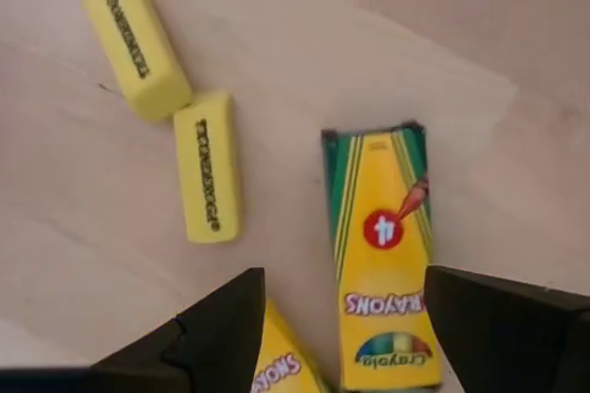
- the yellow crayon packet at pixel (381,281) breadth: 3.5 cm
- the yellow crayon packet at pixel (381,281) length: 9.8 cm
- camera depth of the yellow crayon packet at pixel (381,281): 14.6 cm
